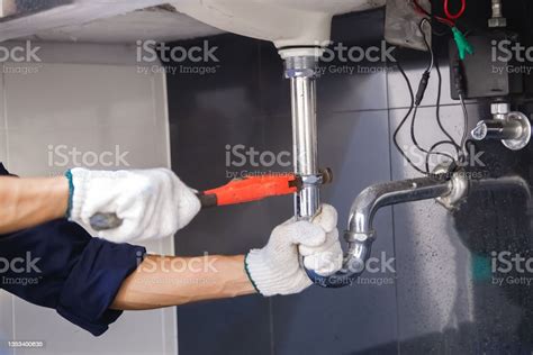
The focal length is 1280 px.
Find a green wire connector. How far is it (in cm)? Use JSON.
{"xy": [462, 44], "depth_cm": 170.3}
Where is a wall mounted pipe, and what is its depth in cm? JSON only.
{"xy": [366, 221], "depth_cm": 167.1}
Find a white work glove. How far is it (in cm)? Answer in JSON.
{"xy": [133, 202], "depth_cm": 131.5}
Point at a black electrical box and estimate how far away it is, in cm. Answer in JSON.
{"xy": [490, 66], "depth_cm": 169.8}
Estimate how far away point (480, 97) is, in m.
1.729
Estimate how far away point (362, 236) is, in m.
1.667
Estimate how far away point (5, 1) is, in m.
1.612
